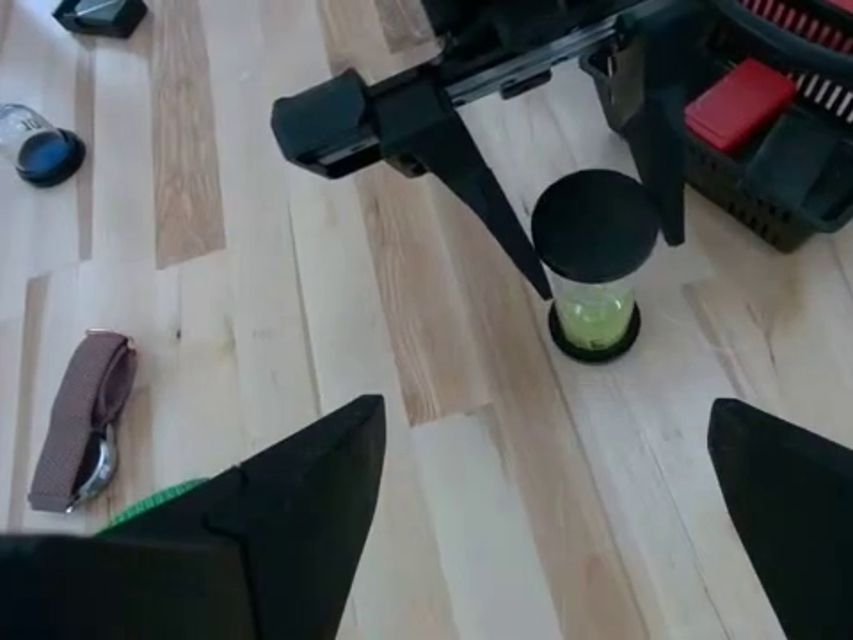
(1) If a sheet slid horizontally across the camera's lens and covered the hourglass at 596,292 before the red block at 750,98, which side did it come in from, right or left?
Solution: Left
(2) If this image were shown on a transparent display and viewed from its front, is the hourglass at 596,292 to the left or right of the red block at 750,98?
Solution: Left
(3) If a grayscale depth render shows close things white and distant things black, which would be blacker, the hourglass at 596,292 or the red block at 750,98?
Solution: The red block
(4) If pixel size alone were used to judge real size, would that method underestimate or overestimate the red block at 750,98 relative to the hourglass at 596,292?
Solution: Underestimate
